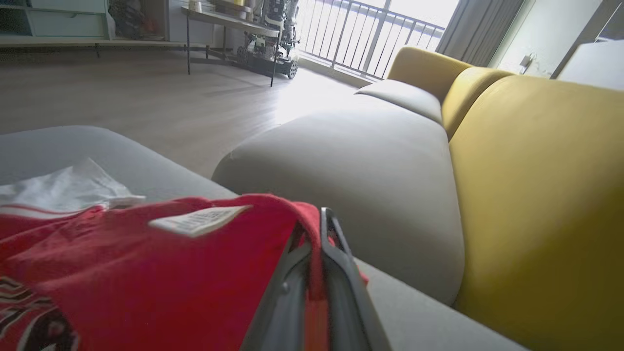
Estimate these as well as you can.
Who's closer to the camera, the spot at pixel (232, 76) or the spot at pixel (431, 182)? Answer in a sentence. When the spot at pixel (232, 76) and the spot at pixel (431, 182) are compared by distance to the camera, the closer is the spot at pixel (431, 182).
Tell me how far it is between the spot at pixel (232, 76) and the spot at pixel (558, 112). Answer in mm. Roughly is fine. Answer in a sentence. A straight line from the spot at pixel (232, 76) to the spot at pixel (558, 112) would be 2394 mm long.
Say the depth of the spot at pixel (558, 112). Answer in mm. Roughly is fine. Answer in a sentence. The camera sees the spot at pixel (558, 112) at a depth of 480 mm.
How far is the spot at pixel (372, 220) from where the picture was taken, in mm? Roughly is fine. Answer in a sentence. From where the picture was taken, the spot at pixel (372, 220) is about 462 mm away.
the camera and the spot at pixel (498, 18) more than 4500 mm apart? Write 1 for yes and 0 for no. 0
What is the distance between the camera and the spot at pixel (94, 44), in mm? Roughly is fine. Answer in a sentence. The distance from the camera to the spot at pixel (94, 44) is 1864 mm.
